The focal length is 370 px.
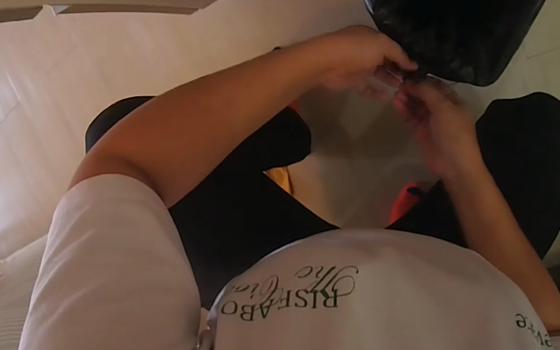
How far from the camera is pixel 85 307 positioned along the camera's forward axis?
0.504 feet

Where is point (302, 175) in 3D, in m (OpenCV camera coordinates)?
(0.049, 0.000, 0.806)

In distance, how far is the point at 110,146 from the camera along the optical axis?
275 mm

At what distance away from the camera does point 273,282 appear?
21.7 centimetres

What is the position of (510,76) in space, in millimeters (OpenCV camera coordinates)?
(472, -208, 634)

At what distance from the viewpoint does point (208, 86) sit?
0.995 feet

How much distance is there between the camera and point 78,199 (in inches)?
8.99

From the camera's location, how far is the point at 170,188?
0.30m

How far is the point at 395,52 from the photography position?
350 millimetres

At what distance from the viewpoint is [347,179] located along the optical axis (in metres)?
0.78

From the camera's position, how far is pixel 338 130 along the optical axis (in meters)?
0.75

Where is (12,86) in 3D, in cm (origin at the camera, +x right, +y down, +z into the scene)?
(-77.2, -29.4, 87.8)
